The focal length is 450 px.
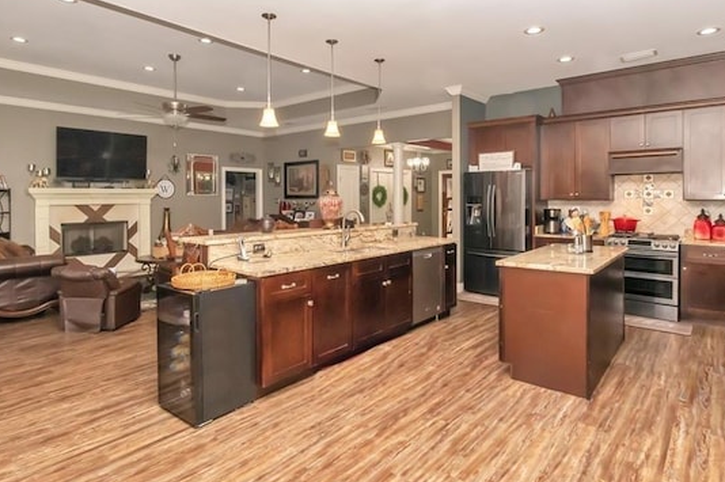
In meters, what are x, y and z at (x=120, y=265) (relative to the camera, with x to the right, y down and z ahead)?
(-4.33, 0.43, 8.17)

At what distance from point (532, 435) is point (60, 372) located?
11.7 feet

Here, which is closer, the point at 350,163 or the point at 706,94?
the point at 706,94

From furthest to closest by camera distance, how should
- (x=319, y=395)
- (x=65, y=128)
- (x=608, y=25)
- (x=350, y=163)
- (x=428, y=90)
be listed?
1. (x=350, y=163)
2. (x=65, y=128)
3. (x=428, y=90)
4. (x=608, y=25)
5. (x=319, y=395)

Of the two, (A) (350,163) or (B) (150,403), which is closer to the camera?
(B) (150,403)

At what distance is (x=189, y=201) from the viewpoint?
29.3 feet

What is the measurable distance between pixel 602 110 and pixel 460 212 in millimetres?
2143

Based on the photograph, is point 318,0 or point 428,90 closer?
point 318,0

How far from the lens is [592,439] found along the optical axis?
8.46ft

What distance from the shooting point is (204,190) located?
9.14m

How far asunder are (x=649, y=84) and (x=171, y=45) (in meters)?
5.48

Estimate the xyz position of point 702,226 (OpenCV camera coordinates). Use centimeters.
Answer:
(372, -17, 478)

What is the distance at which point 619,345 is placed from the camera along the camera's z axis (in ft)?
13.3

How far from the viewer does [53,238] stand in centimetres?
738

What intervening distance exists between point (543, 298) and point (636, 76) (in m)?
3.60

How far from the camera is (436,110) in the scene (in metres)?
7.01

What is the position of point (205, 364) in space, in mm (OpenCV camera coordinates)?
(-957, 754, 2794)

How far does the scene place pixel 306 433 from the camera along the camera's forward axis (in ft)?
8.84

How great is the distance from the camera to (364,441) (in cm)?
260

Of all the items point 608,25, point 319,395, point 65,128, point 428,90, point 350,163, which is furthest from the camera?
point 350,163

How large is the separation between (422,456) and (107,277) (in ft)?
12.8

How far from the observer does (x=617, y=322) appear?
3.89 metres

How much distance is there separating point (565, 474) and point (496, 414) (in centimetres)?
66
